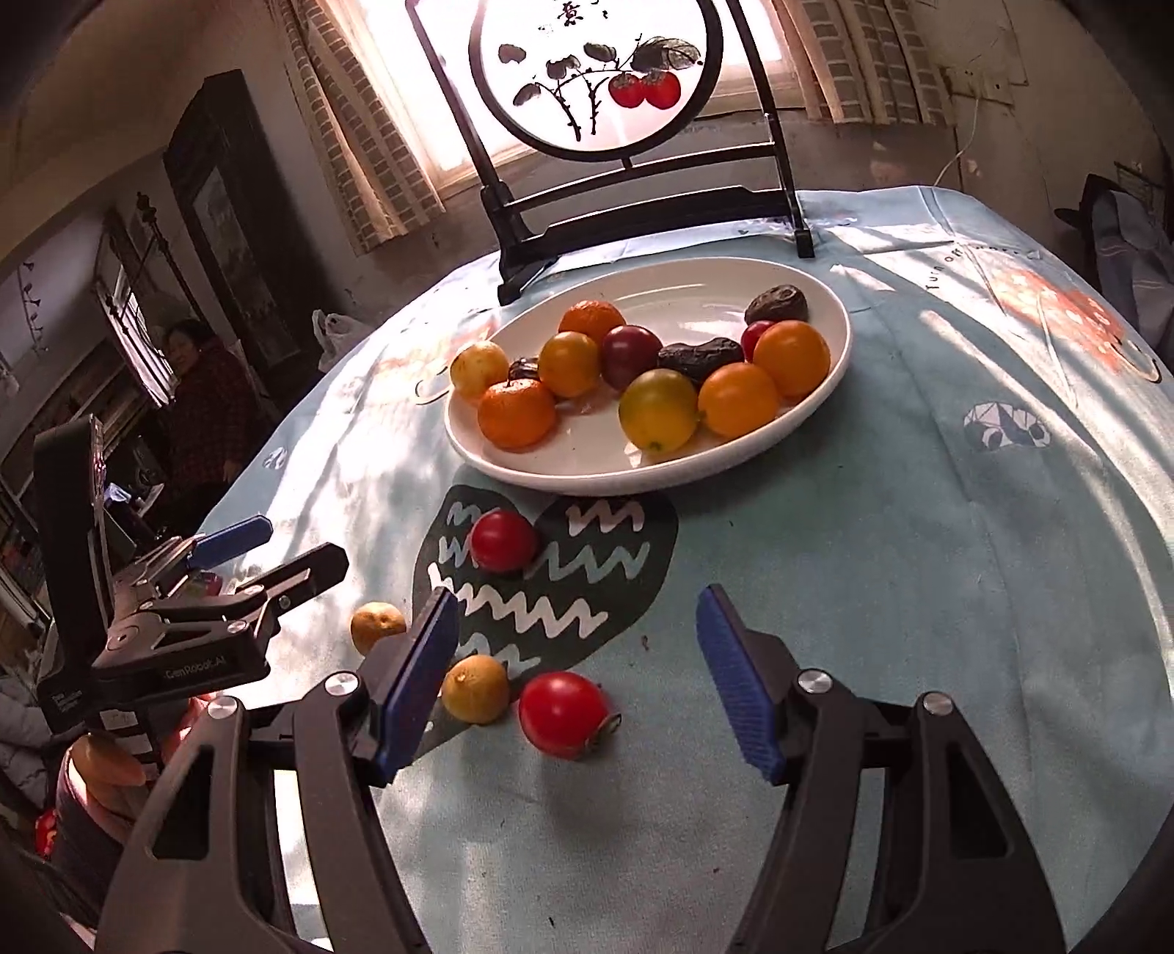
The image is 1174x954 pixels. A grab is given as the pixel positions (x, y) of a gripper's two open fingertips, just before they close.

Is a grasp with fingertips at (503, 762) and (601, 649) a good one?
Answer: Yes

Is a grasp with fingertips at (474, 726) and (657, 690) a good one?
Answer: No

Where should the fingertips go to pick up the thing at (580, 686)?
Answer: [[528, 776], [613, 664]]

